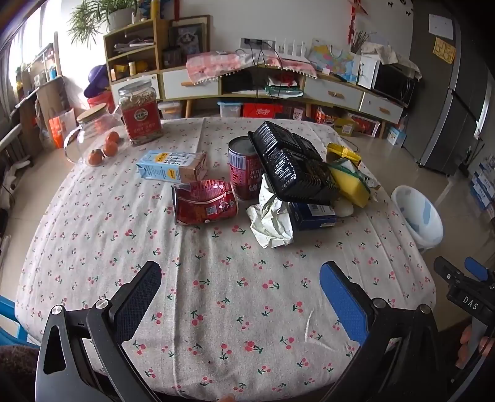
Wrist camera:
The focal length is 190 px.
(1) teleop here, will the crushed can located at 204,203 fit between the pads at 40 millimetres open? Return a boolean.
Solution: False
(2) I want to know how far the crushed can located at 204,203 is from the black tray located at 290,164. In mm, please.
Solution: 115 millimetres.
(3) Camera-wise, the crushed can located at 204,203 or the black tray located at 290,164, which is closer?
Solution: The black tray.
